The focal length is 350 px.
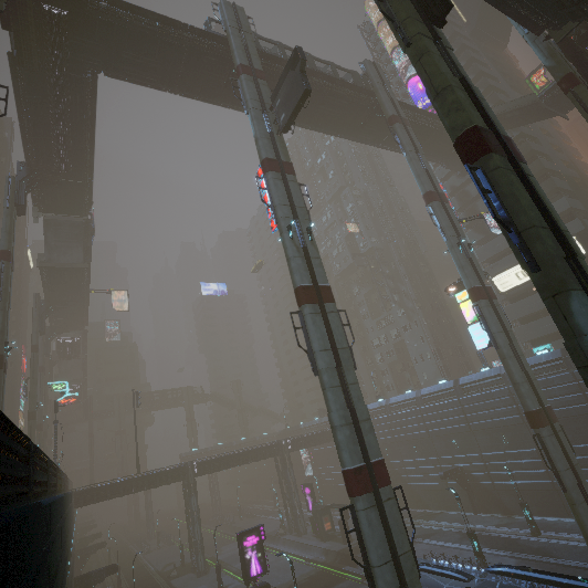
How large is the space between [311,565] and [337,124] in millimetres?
47740

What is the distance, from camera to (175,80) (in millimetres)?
29219

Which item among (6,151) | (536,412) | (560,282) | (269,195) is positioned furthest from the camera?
(6,151)

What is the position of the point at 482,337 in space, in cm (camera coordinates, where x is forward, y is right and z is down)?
(2746, 1405, 327)

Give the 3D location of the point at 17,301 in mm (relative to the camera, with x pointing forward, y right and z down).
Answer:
(67919, -55856, 1420)

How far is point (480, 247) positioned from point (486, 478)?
108ft

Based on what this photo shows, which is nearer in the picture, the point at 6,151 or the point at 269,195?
the point at 269,195

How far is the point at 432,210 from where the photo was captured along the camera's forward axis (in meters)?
29.9

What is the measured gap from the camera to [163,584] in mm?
39764

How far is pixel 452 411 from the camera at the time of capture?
42944mm

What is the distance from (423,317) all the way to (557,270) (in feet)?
193

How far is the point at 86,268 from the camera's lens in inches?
1760

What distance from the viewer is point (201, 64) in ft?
94.1

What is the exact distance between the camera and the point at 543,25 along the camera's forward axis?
20655 mm

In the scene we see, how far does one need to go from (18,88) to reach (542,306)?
58.7 metres

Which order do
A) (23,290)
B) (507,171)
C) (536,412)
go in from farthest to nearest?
1. (23,290)
2. (536,412)
3. (507,171)

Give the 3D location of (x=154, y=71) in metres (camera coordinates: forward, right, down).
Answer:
(28.10, -11.40, -18.08)

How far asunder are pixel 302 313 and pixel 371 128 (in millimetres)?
30272

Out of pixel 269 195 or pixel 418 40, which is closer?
pixel 418 40

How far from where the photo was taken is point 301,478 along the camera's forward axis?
70.5 m

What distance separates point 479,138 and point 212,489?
272 feet

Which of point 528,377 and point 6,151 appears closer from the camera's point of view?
point 528,377

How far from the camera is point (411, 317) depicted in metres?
65.5
